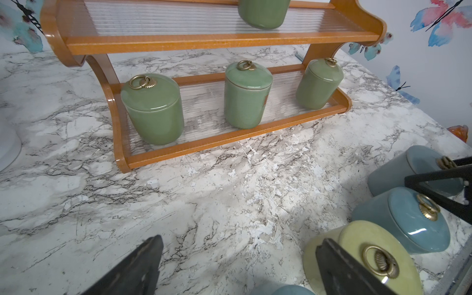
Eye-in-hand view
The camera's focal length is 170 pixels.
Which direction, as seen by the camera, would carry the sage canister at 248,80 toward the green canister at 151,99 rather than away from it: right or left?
Left

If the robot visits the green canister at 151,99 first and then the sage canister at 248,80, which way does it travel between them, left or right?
Right

